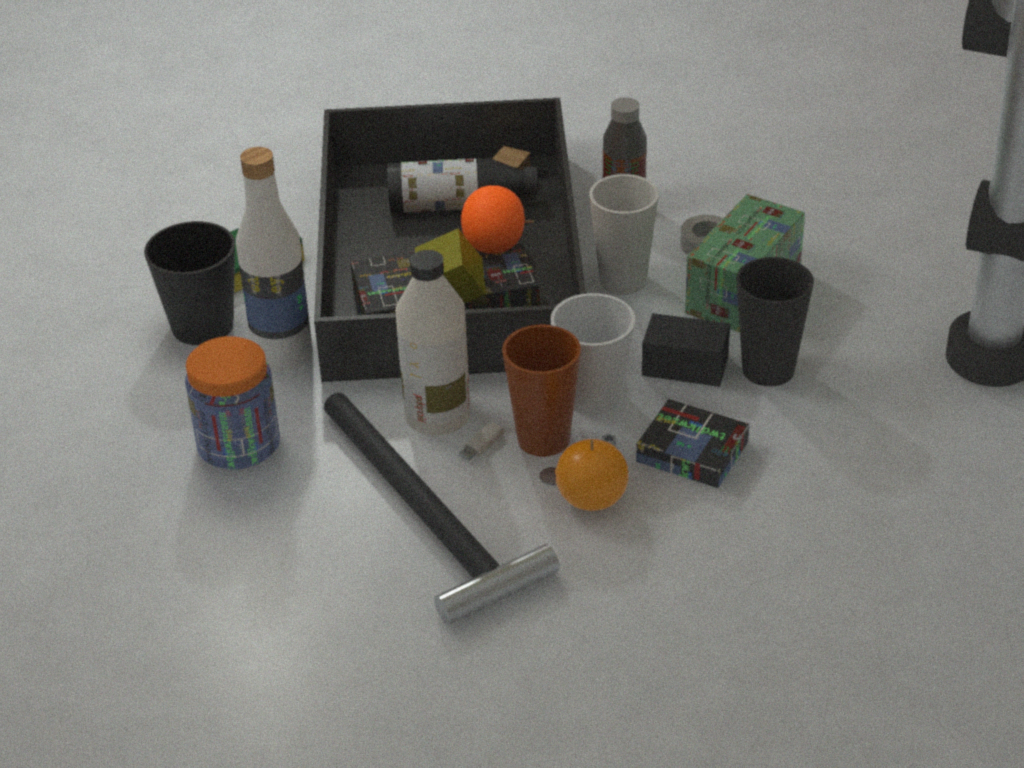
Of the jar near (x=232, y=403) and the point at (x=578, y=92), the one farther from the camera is the point at (x=578, y=92).
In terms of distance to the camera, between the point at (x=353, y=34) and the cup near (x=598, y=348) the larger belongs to the point at (x=353, y=34).
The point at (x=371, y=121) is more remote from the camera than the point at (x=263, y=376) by 0.4 m.
